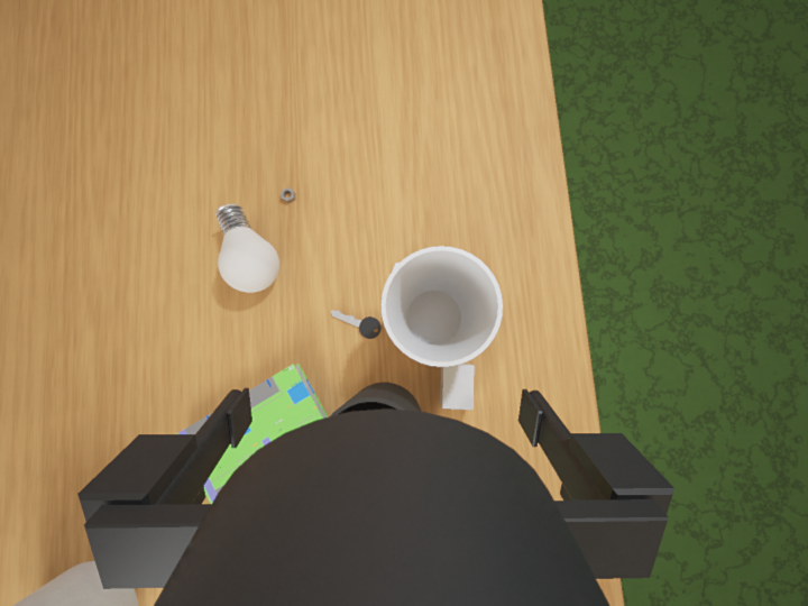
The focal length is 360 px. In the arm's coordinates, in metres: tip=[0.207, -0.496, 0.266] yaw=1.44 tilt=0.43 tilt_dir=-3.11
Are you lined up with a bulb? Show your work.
Bulb: pixel (245, 253)
Going straight down, the gripper lands at: (404, 370)
Offset right in the picture ≈ -0.138 m
Offset up in the picture ≈ 0.104 m
Picture right, in the arm's axes = (cos(yaw), sin(yaw)) = (cos(1.44), sin(1.44)) = (0.130, 0.991)
Picture up, in the arm's axes = (-sin(yaw), cos(yaw)) = (-0.991, 0.130)
Move = offset right * picture right + offset up * picture up = -0.138 * (0.130, 0.991) + 0.104 * (-0.991, 0.130) = (-0.121, -0.123) m
New position = tip + move = (0.207, -0.496) + (-0.121, -0.123) = (0.086, -0.619) m
Length of the move = sqrt((-0.121)^2 + (-0.123)^2) = 0.173 m
Lined up (within 0.02 m)? 0.173 >= 0.02, so no
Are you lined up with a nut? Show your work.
Nut: pixel (286, 192)
Going straight down, the gripper lands at: (404, 370)
Offset right in the picture ≈ -0.122 m
Offset up in the picture ≈ 0.181 m
Picture right, in the arm's axes = (cos(yaw), sin(yaw)) = (cos(1.44), sin(1.44)) = (0.130, 0.991)
Picture up, in the arm's axes = (-sin(yaw), cos(yaw)) = (-0.991, 0.130)
Move = offset right * picture right + offset up * picture up = -0.122 * (0.130, 0.991) + 0.181 * (-0.991, 0.130) = (-0.195, -0.097) m
New position = tip + move = (0.207, -0.496) + (-0.195, -0.097) = (0.012, -0.593) m
Length of the move = sqrt((-0.195)^2 + (-0.097)^2) = 0.218 m
Lined up (within 0.02 m)? 0.218 >= 0.02, so no
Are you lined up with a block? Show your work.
Block: pixel (457, 386)
Going straight down, the gripper lands at: (404, 370)
Offset right in the picture ≈ 0.049 m
Offset up in the picture ≈ -0.013 m
Picture right, in the arm's axes = (cos(yaw), sin(yaw)) = (cos(1.44), sin(1.44)) = (0.130, 0.991)
Picture up, in the arm's axes = (-sin(yaw), cos(yaw)) = (-0.991, 0.130)
Move = offset right * picture right + offset up * picture up = 0.049 * (0.130, 0.991) + (-0.013) * (-0.991, 0.130) = (0.019, 0.047) m
New position = tip + move = (0.207, -0.496) + (0.019, 0.047) = (0.226, -0.449) m
Length of the move = sqrt(0.019^2 + 0.047^2) = 0.051 m
Lined up (within 0.02 m)? 0.051 >= 0.02, so no
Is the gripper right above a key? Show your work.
Key: pixel (363, 324)
Going straight down, the gripper lands at: (404, 370)
Offset right in the picture ≈ -0.040 m
Offset up in the picture ≈ 0.043 m
Picture right, in the arm's axes = (cos(yaw), sin(yaw)) = (cos(1.44), sin(1.44)) = (0.130, 0.991)
Picture up, in the arm's axes = (-sin(yaw), cos(yaw)) = (-0.991, 0.130)
Move = offset right * picture right + offset up * picture up = -0.040 * (0.130, 0.991) + 0.043 * (-0.991, 0.130) = (-0.048, -0.034) m
New position = tip + move = (0.207, -0.496) + (-0.048, -0.034) = (0.159, -0.530) m
Length of the move = sqrt((-0.048)^2 + (-0.034)^2) = 0.059 m
Lined up (within 0.02 m)? 0.059 >= 0.02, so no
